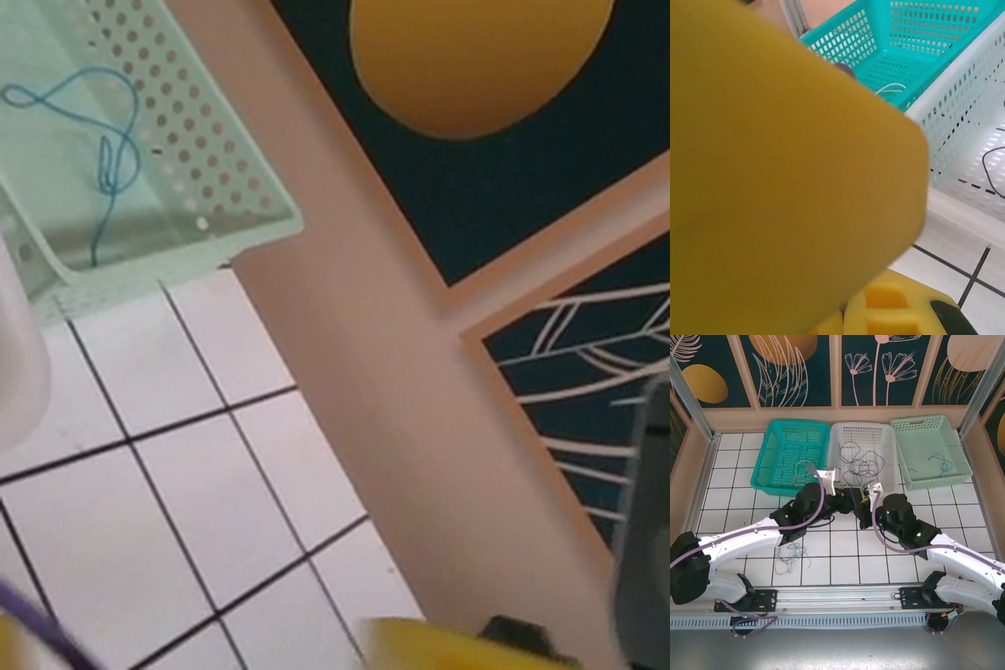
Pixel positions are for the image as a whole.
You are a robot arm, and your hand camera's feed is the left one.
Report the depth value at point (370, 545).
61.8 centimeters.
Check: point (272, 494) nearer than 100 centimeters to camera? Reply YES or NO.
YES.
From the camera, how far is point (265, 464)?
56.9 centimeters.
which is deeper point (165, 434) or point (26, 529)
Point (165, 434).
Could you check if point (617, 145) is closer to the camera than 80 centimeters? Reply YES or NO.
YES.
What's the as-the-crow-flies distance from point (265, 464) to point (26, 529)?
20.1 centimeters.
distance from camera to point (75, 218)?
53.3 centimeters.
